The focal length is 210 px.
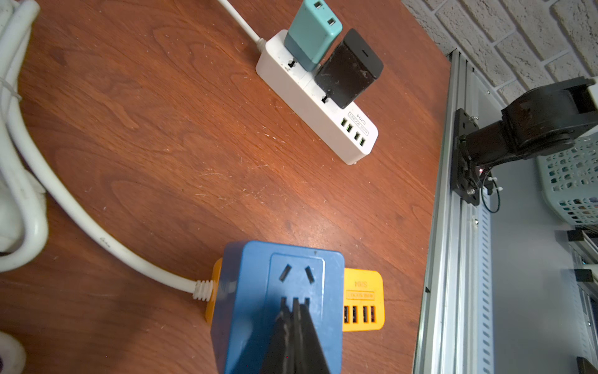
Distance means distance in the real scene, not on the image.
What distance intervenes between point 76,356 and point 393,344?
272mm

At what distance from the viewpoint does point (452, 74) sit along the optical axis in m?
0.479

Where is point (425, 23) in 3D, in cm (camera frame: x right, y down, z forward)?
(31.0, -37.2, 49.7)

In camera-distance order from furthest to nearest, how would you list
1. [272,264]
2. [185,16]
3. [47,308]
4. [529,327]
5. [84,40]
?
[529,327]
[185,16]
[84,40]
[47,308]
[272,264]

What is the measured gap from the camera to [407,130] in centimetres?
33.6

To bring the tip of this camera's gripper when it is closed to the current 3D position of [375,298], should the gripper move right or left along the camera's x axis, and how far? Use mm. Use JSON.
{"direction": "right", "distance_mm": 75}

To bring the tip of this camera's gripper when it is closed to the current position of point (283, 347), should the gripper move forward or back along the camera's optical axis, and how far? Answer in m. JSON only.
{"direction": "back", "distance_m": 0.028}

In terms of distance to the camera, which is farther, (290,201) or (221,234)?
(290,201)

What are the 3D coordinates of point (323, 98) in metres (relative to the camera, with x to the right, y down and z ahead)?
(0.030, -0.092, 0.223)

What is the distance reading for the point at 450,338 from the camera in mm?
275

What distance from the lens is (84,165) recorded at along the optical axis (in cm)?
14.4

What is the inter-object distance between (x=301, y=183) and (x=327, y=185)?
0.109 feet

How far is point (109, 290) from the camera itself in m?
0.136

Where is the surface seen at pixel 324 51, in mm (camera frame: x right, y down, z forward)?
(28, -126, 202)

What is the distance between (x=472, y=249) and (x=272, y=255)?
0.396 meters

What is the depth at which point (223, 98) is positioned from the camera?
0.201 m

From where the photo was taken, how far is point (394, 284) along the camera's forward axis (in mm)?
252

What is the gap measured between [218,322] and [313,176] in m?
0.159

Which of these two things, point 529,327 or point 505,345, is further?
point 529,327

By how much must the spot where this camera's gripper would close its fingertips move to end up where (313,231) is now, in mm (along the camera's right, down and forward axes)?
(18, -12, 121)

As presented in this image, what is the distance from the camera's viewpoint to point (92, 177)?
14.4 centimetres

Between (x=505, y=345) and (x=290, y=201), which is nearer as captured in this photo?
(x=290, y=201)

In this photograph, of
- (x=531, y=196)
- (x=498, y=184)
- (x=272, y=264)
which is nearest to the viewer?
(x=272, y=264)

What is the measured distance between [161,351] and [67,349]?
5.0 centimetres

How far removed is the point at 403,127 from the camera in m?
0.334

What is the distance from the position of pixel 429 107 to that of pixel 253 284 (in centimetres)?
44.1

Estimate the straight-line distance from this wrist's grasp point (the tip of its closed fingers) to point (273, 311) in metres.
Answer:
0.013
